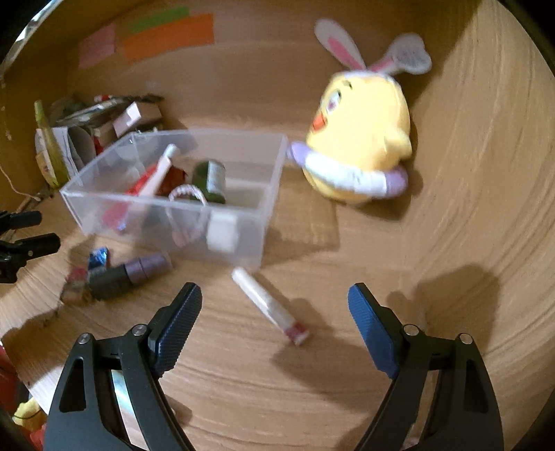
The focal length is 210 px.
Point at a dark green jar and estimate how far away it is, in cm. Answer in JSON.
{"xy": [209, 180], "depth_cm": 22.3}
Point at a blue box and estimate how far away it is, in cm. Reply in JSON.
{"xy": [99, 258], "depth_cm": 18.3}
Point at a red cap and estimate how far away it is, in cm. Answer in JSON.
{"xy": [298, 333], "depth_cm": 14.9}
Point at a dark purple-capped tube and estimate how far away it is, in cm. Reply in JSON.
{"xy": [127, 273], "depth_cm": 16.2}
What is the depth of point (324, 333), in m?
0.161
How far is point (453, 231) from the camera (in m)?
0.148
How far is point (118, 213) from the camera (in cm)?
17.2
